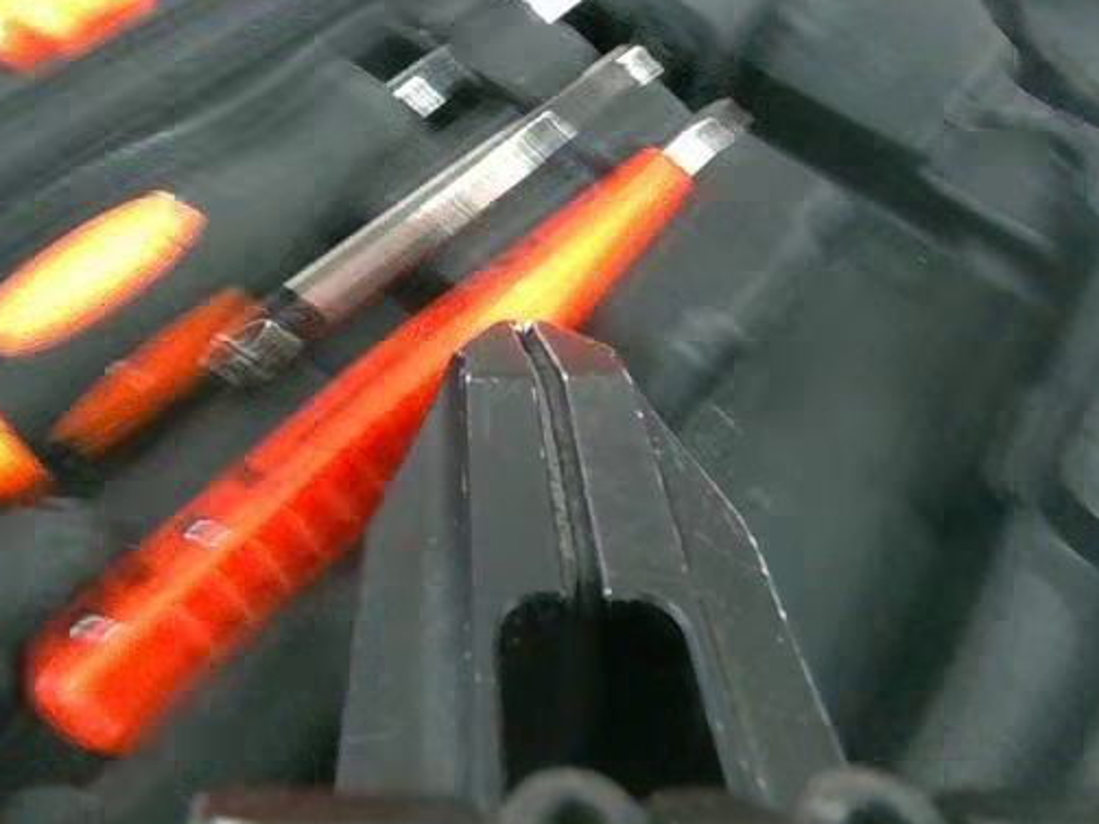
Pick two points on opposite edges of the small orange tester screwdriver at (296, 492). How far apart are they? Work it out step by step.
True size: about 10.8 cm
Endpoints: (52, 725), (661, 148)
Apparent size = sqrt((661 - 52)^2 + (725 - 148)^2) = 839 px
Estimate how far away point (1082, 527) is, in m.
0.094
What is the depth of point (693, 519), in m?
0.064
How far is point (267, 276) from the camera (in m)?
0.121
